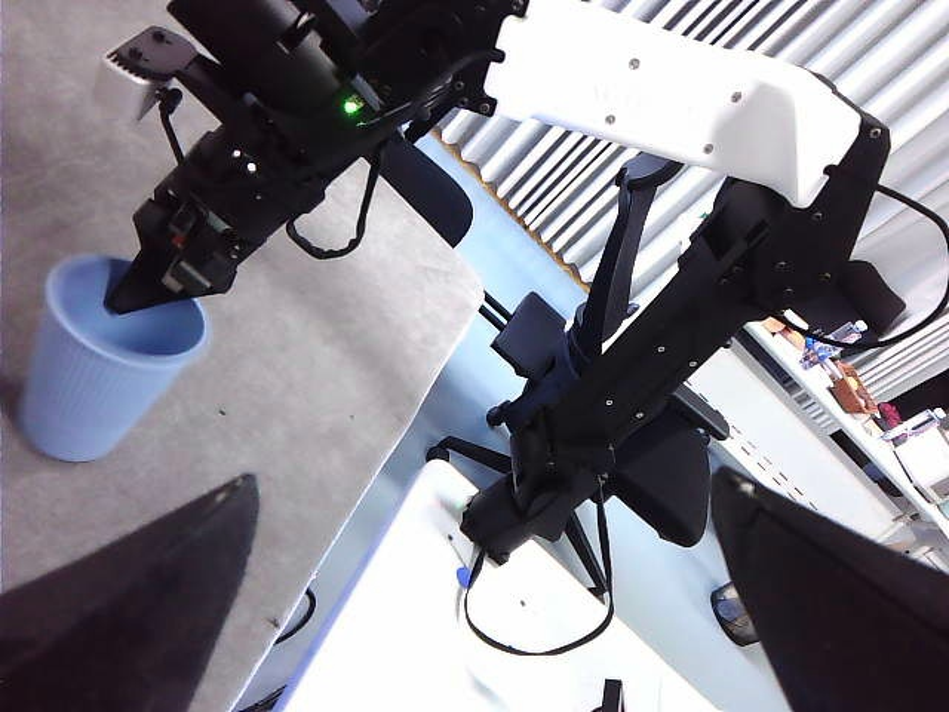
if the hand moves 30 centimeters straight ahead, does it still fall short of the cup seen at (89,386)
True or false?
False

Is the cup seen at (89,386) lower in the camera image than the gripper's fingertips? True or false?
False

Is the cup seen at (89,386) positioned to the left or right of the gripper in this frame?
Left

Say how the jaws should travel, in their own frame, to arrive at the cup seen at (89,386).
Left by 21.0 centimeters, then down by 6.9 centimeters, then forward by 21.6 centimeters

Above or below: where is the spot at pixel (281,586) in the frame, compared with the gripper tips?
Below

